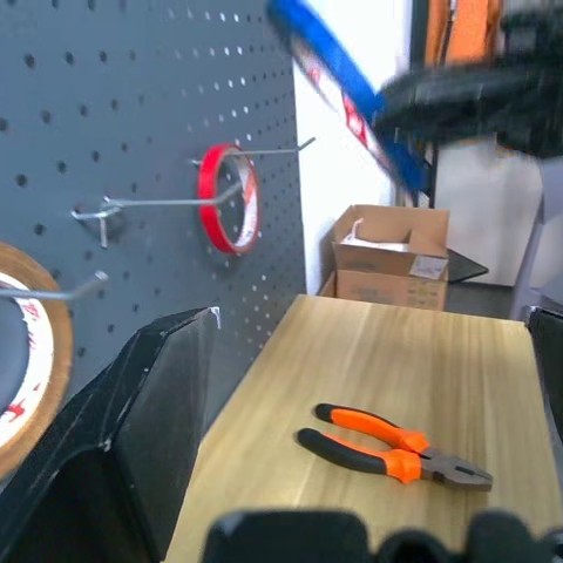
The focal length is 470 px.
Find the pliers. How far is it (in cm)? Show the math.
Location: (412, 460)
Edge pixels: (389, 474), (404, 429)
Size in pixels = sqrt((404 - 389)^2 + (474 - 429)^2) = 47 px
Physical size ≈ 3.8 cm
Distance = focal length * physical size / size in pixels = 470 * 3.8 / 47 = 38.0 cm
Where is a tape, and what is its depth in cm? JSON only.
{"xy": [2, 446], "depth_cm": 19.3}
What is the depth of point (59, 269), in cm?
23.2
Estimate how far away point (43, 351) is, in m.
0.209
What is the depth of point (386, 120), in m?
0.184
